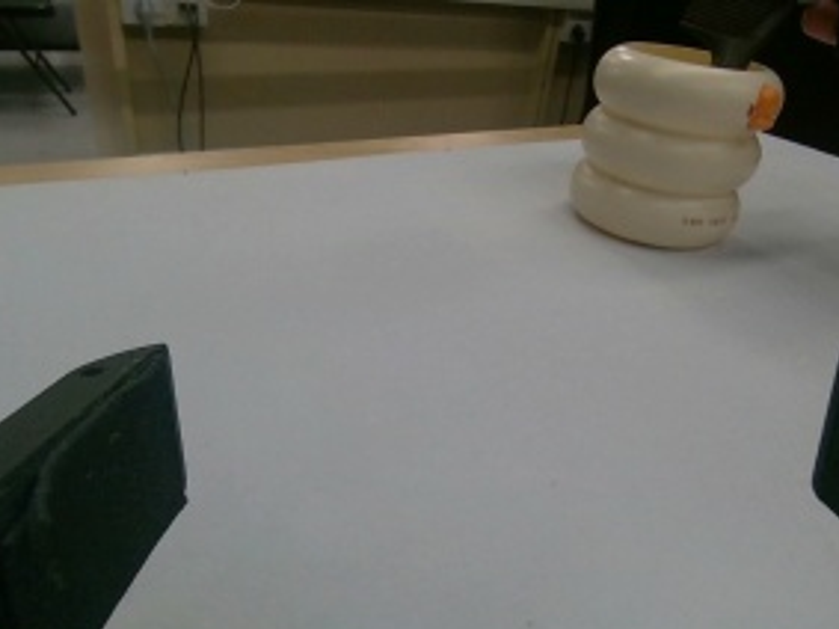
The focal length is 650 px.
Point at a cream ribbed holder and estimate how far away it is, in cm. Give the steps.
Position in the image: (671, 146)
Endpoints: (586, 128), (757, 165)
Size in the image = sqrt((757 - 586)^2 + (165 - 128)^2) = 175 px
Actual size: about 9.6 cm
Distance = focal length * actual size / size in the image = 650 * 9.6 / 175 = 35.7 cm
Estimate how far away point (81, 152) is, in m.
2.33
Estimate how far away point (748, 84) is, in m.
0.33
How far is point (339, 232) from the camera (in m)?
0.35
